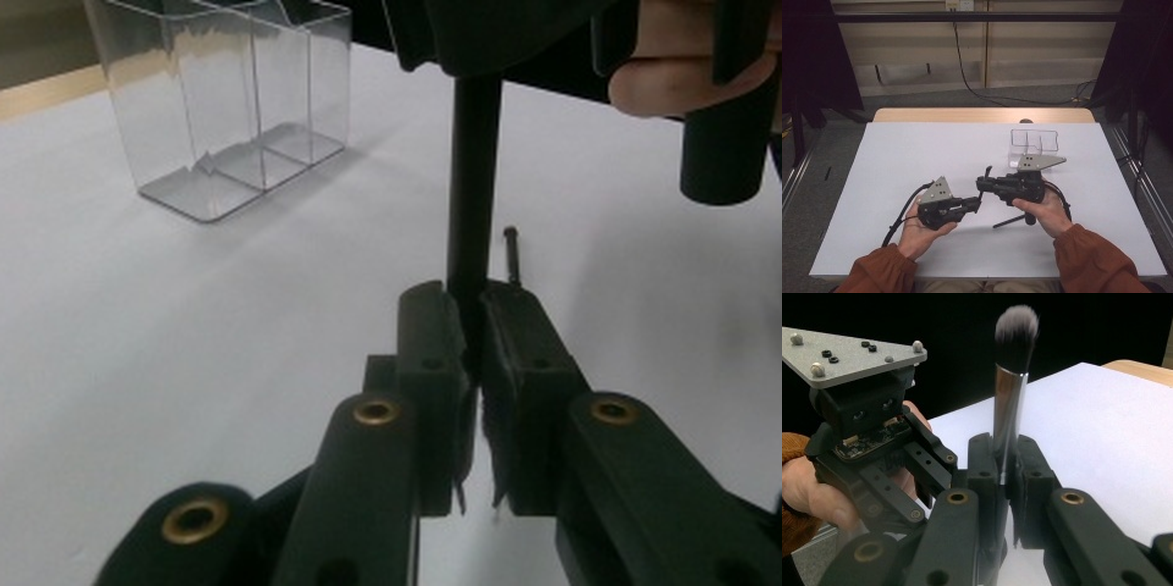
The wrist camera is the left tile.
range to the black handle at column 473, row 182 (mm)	91
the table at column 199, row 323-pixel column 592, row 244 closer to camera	table at column 199, row 323
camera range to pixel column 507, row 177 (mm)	350
